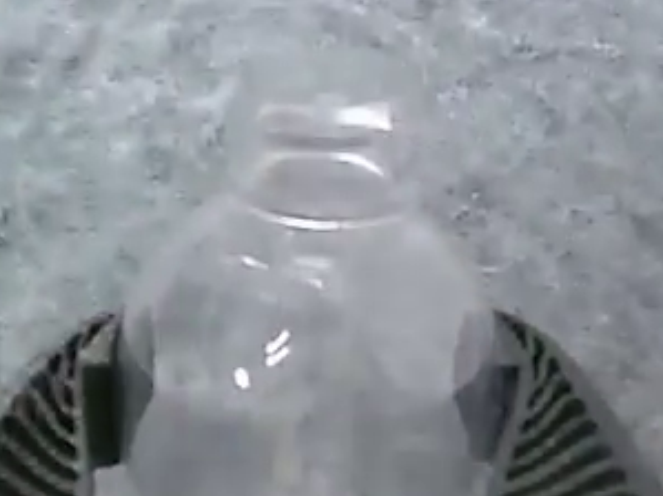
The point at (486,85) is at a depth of 26.4 centimeters.
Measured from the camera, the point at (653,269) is 25.2 centimeters away.
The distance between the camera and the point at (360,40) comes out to 26.2 centimeters.
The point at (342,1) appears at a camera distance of 26.7 centimeters.
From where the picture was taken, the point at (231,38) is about 25.5 centimeters away.
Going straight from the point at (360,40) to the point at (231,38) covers 3.4 centimeters.
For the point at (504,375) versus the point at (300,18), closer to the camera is the point at (504,375).
